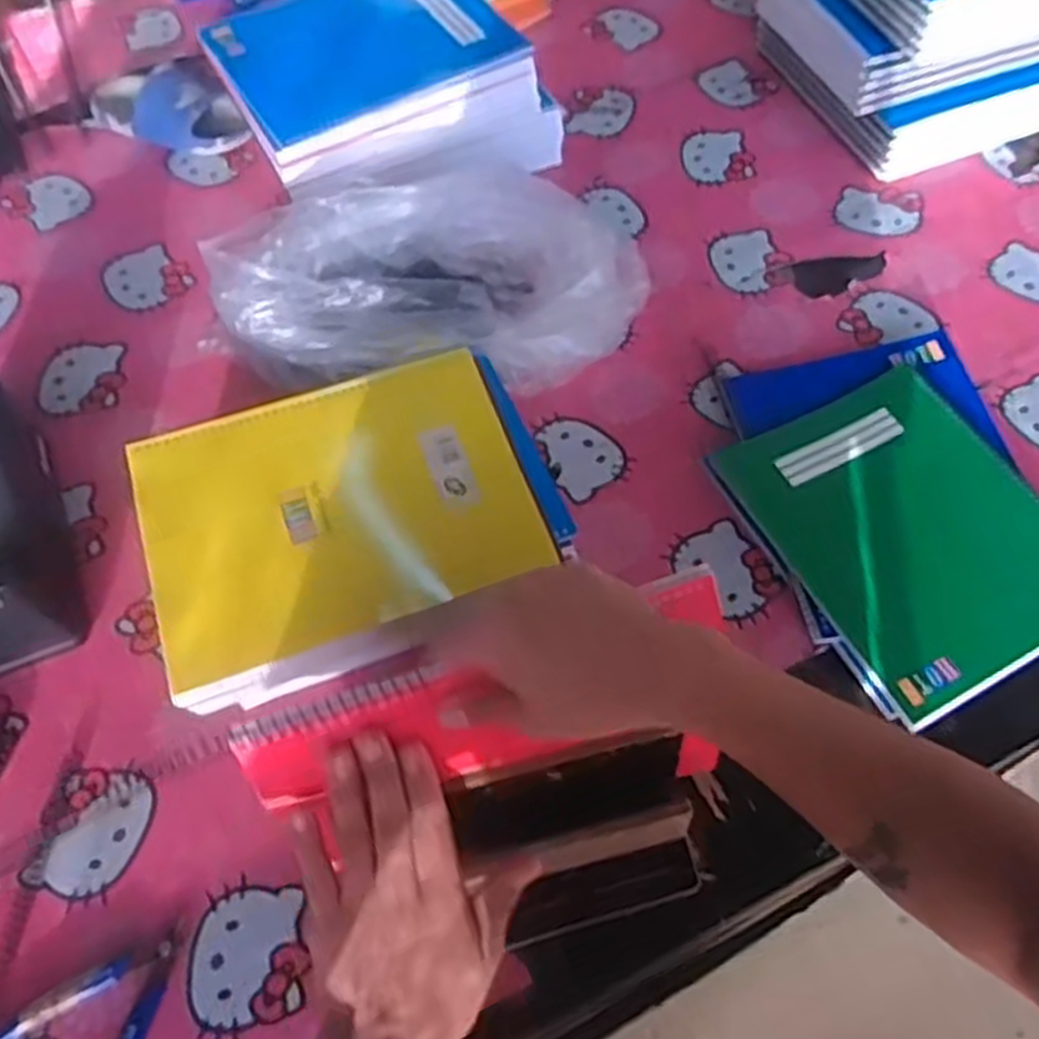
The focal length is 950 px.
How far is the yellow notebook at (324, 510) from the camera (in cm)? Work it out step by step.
Opposite edges: (151, 596), (552, 480)
Physical size ≈ 28.5 cm
Size in the image = √((552 − 151)² + (596 − 480)²) = 417 px
Depth = focal length × physical size / size in the image = 950 × 28.5 / 417 = 64.9 cm
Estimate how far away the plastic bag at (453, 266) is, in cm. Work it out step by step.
Opposite edges: (207, 274), (650, 283)
Physical size ≈ 37.0 cm
Size in the image = √((650 − 207)² + (283 − 274)²) = 443 px
Depth = focal length × physical size / size in the image = 950 × 37.0 / 443 = 79.3 cm
